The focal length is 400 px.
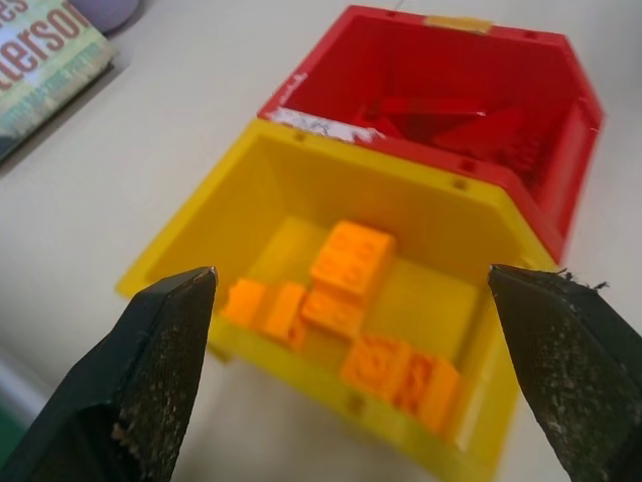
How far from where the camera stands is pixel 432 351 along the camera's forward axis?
0.699 ft

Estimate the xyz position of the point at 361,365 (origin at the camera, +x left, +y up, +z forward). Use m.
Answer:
(-0.020, -0.061, 0.196)

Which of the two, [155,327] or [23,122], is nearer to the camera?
[155,327]

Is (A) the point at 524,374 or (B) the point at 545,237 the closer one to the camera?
(A) the point at 524,374

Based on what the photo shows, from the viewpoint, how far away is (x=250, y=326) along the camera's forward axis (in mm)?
218

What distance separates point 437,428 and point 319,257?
0.323ft

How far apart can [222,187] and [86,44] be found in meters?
0.308

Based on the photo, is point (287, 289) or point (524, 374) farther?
point (287, 289)

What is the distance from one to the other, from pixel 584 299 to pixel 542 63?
8.32 inches

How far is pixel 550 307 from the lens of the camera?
0.075 meters

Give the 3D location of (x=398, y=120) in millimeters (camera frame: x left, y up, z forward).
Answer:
(-55, 85, 281)

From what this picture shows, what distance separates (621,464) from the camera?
0.060 metres

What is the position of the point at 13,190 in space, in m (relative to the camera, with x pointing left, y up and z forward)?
(0.277, 0.046, 0.355)

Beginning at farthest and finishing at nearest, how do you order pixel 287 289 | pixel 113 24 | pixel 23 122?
pixel 113 24 → pixel 23 122 → pixel 287 289

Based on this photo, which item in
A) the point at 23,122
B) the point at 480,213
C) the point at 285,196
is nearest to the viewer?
the point at 480,213

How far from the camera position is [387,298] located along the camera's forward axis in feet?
0.762

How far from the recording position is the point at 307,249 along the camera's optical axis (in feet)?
0.847

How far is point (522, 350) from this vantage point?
0.283 feet

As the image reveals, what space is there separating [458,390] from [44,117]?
42.2 cm

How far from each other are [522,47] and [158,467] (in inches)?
10.39

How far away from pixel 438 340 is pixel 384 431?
91 mm

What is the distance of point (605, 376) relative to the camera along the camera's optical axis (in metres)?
0.061

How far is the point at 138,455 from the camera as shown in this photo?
6.0 centimetres
